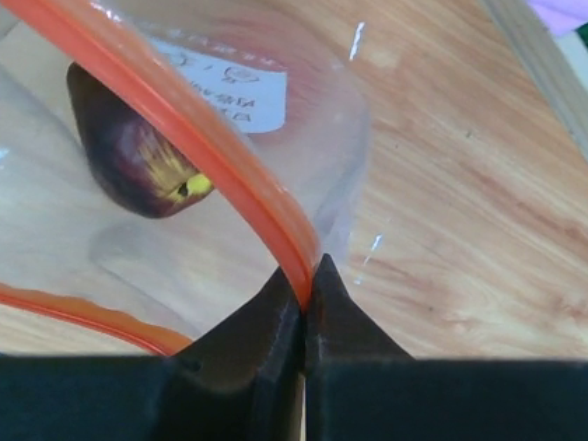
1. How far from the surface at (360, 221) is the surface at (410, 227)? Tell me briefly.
The distance is about 4.0 cm.
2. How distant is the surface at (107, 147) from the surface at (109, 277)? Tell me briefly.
The distance is about 16.3 cm.
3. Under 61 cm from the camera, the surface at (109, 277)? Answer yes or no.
yes
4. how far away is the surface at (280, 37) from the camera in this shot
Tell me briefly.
35.6 cm.
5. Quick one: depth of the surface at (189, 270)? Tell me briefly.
It's roughly 38.2 cm from the lens.
